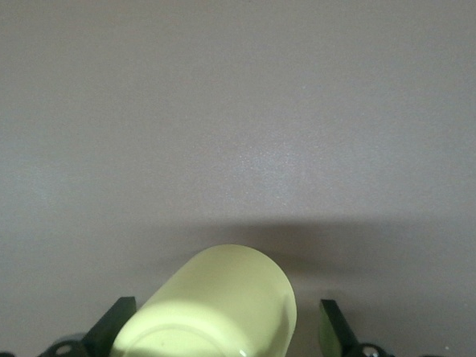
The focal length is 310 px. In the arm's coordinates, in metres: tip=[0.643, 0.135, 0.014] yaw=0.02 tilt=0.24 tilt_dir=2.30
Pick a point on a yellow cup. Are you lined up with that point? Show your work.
Yellow cup: at (213, 322)
Spot straight below the gripper: (230, 307)
Gap right in the image ≈ 0.008 m, ignoring height (the point only appears left of the landing spot because of the viewpoint)
Gap up in the image ≈ 0.012 m, ignoring height (the point only appears below the landing spot because of the viewpoint)
Image right, in the arm's axes = (cos(yaw), sin(yaw)) = (cos(0.02), sin(0.02)) = (1.000, 0.020)
Image up, in the arm's axes = (-sin(yaw), cos(yaw)) = (-0.020, 1.000)
Move = gap right * image right + gap up * image up = 0.008 * (1.000, 0.020) + 0.012 * (-0.020, 1.000) = (0.008, 0.012) m
Goal = tip + move = (0.643, 0.135) + (0.008, 0.012) = (0.651, 0.147) m
Distance to move = sqrt(0.008^2 + 0.012^2) = 0.014 m
Lined up (within 0.02 m)? 0.014 < 0.02, so yes
